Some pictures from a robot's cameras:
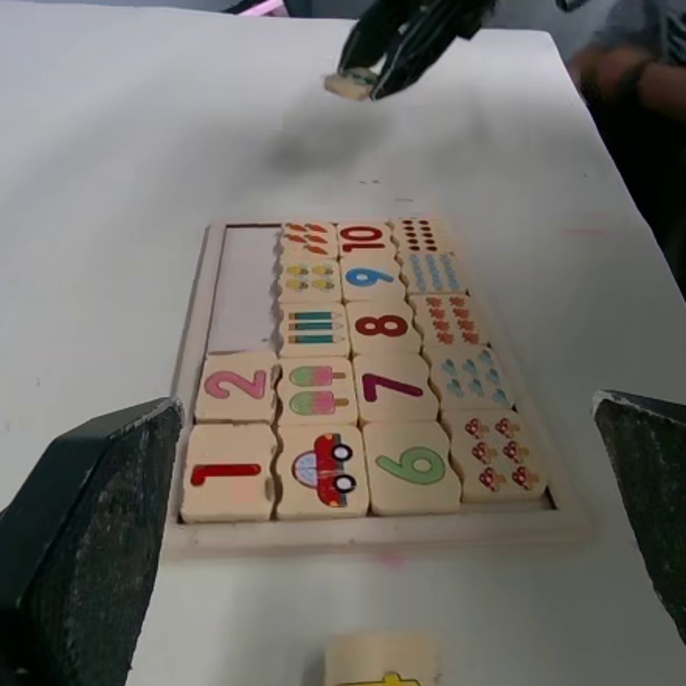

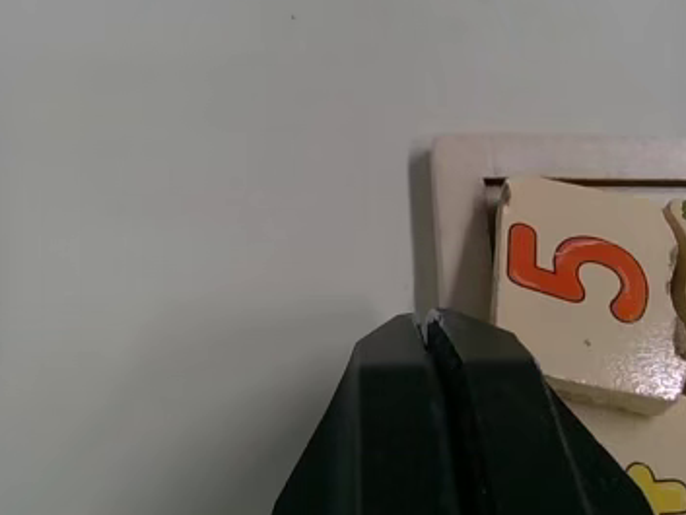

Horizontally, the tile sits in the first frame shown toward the left.
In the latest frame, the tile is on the right.
